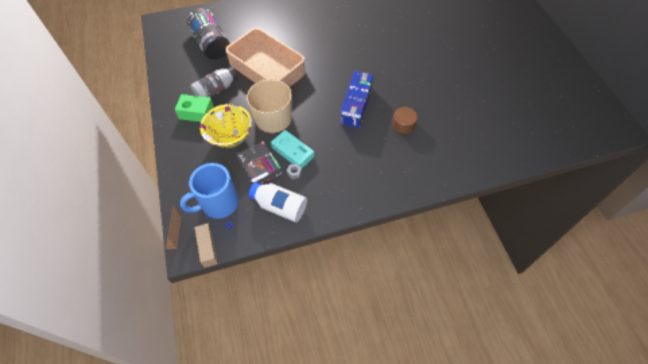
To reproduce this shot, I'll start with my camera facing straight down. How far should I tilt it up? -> about 30 deg
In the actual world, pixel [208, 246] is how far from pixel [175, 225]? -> about 8.0 cm
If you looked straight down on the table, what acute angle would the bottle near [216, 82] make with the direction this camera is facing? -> about 53 deg
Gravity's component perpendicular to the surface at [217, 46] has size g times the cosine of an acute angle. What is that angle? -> about 88 deg
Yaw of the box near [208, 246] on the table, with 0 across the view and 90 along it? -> about 73 deg
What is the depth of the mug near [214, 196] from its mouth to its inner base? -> about 8.4 cm
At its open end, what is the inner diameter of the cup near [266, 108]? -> about 8.8 cm
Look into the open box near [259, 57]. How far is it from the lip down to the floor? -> about 4.0 cm
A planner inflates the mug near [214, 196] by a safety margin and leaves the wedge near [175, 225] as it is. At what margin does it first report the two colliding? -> about 1.4 cm
